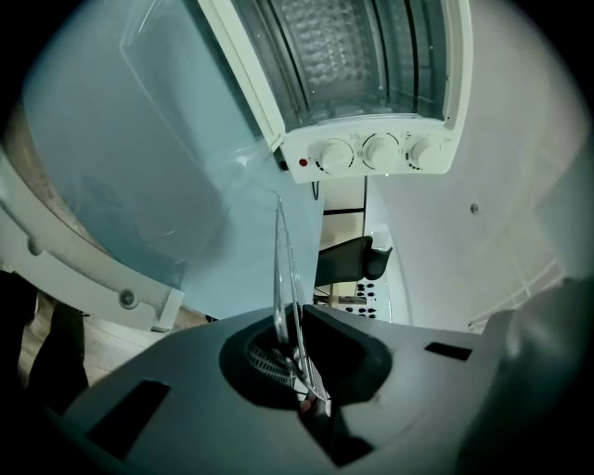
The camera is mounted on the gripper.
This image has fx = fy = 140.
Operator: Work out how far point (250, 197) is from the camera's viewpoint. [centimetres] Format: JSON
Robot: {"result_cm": 16.2}
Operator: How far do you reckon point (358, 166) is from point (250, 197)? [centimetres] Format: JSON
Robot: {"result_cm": 15.4}
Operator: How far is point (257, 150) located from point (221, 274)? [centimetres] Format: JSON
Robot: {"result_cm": 15.8}
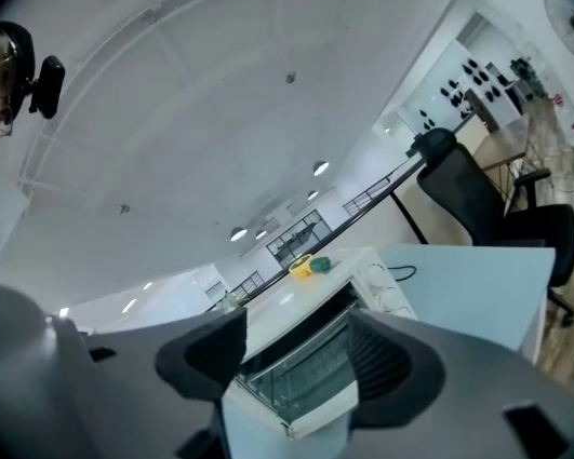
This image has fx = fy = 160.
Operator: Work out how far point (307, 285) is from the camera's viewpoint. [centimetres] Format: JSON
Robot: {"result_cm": 36.2}
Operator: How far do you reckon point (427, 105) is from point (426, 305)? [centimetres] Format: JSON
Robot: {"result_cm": 547.7}
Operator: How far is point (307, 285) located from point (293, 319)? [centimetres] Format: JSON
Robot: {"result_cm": 10.4}
